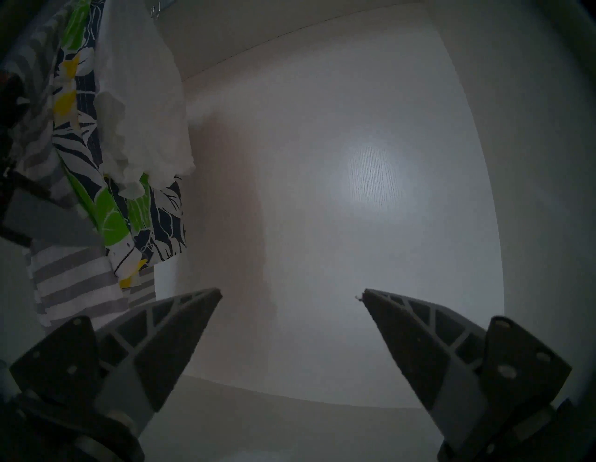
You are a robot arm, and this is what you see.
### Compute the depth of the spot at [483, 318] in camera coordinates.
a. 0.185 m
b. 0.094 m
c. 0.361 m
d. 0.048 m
c.

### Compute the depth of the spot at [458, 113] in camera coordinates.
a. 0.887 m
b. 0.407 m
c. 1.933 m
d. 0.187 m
b.

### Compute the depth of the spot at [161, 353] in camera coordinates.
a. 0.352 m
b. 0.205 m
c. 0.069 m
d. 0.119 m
c.

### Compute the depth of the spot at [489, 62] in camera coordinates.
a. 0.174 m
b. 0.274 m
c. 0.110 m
b.

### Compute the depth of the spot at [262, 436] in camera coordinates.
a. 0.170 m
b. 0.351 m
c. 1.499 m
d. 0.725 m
b.

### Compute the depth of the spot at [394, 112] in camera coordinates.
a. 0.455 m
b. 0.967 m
a.

